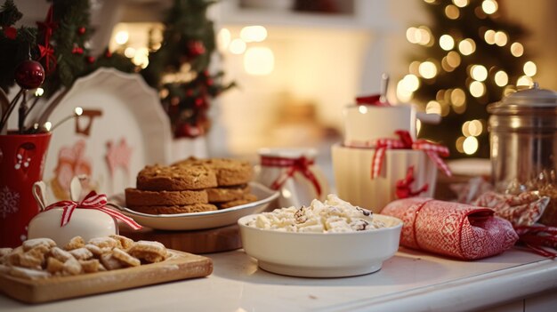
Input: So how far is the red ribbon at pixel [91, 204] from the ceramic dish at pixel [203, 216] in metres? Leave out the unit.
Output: 0.15
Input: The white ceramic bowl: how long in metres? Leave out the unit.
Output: 0.18
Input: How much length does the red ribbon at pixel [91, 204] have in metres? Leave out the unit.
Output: 0.12
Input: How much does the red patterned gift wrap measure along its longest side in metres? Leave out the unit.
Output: 0.18
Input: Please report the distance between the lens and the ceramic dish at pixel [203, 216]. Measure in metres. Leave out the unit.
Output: 1.42
